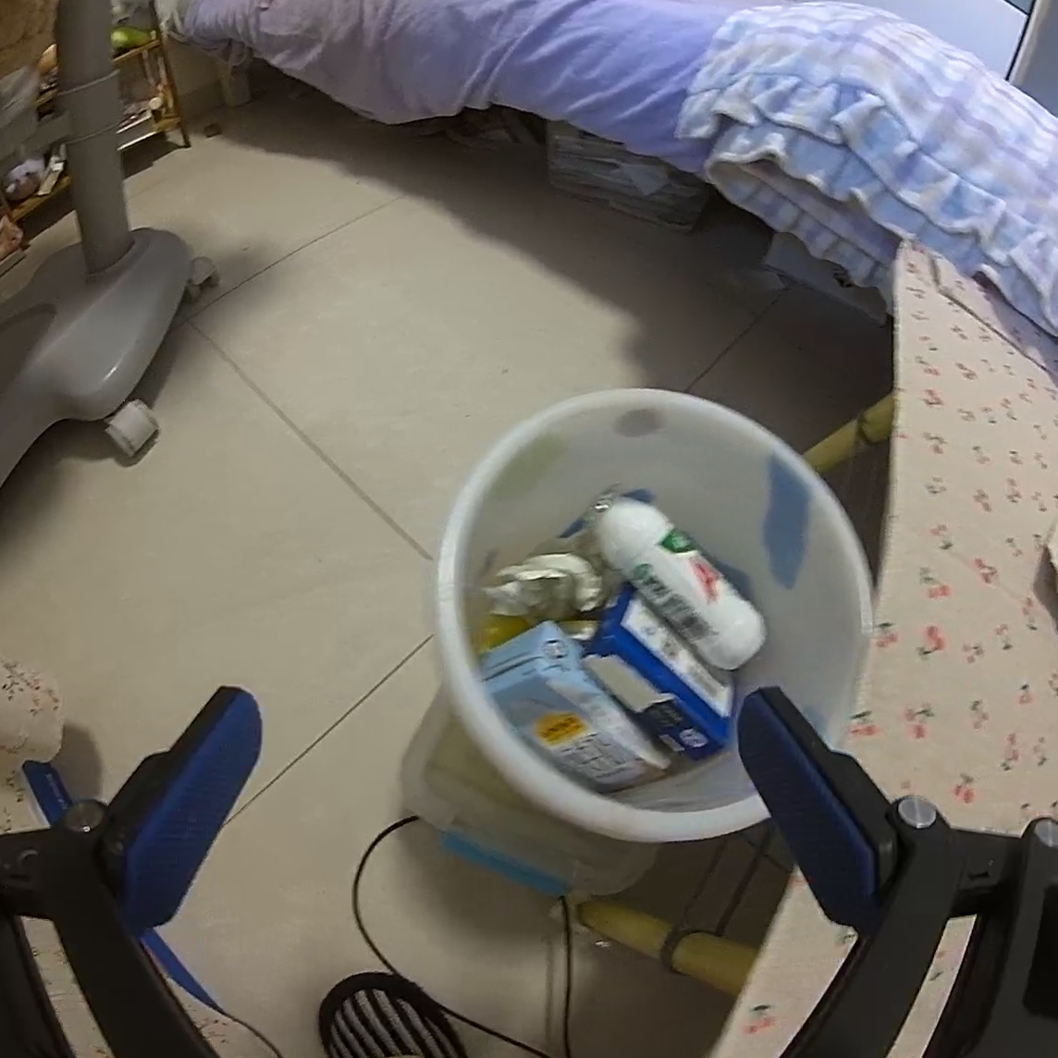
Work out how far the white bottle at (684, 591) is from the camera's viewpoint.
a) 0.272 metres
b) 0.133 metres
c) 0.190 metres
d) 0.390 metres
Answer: a
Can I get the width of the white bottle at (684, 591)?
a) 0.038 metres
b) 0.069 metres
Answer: a
